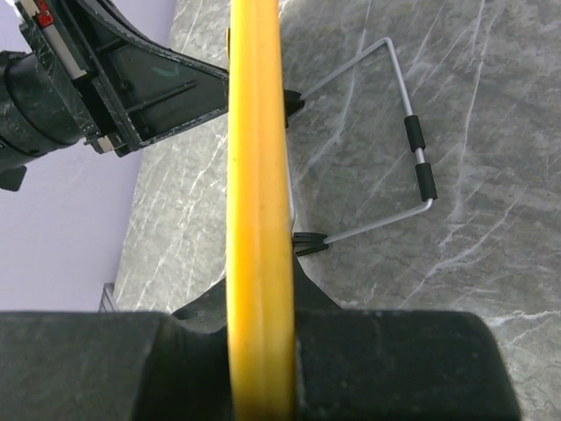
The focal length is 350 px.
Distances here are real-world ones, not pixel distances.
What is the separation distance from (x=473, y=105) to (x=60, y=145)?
285mm

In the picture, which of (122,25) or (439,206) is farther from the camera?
(439,206)

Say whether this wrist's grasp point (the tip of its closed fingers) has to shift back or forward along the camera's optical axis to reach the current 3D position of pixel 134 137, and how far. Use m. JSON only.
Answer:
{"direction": "forward", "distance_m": 0.069}

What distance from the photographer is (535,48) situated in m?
0.209

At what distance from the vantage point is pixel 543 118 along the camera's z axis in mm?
203

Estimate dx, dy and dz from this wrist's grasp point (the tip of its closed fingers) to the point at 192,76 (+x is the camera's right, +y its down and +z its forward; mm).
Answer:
(-56, -103, 71)

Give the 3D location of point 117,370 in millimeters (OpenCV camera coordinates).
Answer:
(-15, 14, 30)

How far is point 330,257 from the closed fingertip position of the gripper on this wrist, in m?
0.170

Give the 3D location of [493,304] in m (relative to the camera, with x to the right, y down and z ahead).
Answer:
(0.129, 0.060, 0.213)

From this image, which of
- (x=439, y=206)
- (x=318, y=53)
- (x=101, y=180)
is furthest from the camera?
(x=101, y=180)

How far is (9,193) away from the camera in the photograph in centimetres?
59.3

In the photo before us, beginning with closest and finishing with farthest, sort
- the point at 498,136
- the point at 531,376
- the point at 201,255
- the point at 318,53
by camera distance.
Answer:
the point at 531,376, the point at 498,136, the point at 318,53, the point at 201,255

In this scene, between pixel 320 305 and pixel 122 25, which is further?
pixel 122 25

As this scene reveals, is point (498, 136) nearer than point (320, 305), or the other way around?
point (320, 305)

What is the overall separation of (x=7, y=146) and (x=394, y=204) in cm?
27.3

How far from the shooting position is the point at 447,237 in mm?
238

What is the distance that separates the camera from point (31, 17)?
7.37 inches

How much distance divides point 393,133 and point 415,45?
70 mm

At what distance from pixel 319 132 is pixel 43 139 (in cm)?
22.3

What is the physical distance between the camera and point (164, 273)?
55.7cm

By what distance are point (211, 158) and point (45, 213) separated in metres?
0.391

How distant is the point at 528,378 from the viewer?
19.7 cm

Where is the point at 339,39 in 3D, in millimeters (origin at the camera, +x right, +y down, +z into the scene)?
(49, -160, 325)

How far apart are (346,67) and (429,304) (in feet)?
0.708

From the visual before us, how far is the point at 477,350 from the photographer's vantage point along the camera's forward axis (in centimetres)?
3.1

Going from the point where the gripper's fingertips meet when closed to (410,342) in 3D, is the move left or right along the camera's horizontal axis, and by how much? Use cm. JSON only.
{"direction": "right", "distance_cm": 1.7}

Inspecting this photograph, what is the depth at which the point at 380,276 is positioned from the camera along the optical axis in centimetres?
27.2
